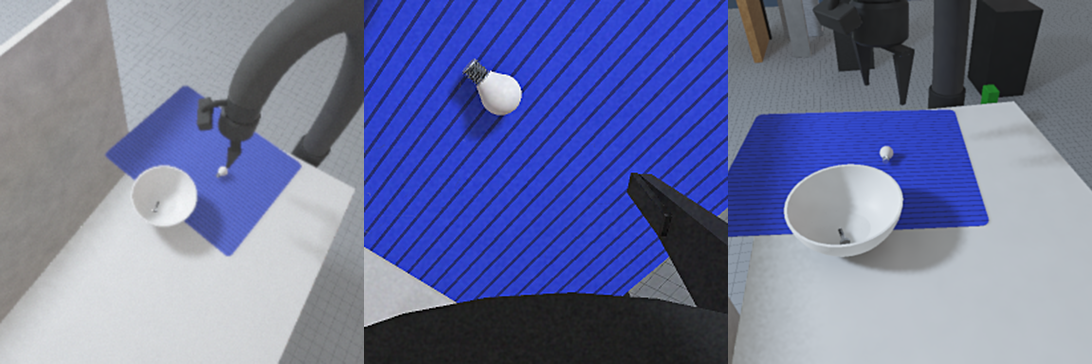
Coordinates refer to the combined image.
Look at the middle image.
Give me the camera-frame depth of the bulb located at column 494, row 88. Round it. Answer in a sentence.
The depth is 24 centimeters.
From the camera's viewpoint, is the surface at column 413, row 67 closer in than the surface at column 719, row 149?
Yes.
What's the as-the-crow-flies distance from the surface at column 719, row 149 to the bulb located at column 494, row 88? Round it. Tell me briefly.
Close to 16 centimeters.
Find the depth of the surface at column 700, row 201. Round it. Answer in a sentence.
It's about 32 centimeters away.
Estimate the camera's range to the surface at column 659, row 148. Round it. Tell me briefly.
Approximately 30 centimeters.
